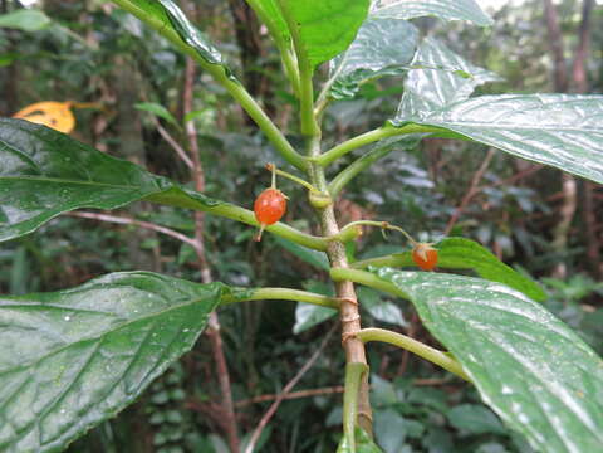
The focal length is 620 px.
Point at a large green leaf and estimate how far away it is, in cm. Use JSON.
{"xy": [466, 261], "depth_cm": 16.7}
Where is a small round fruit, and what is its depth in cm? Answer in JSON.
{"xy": [269, 206], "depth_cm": 15.6}
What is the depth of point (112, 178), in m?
0.162
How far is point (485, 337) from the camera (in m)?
0.121
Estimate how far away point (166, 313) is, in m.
0.151
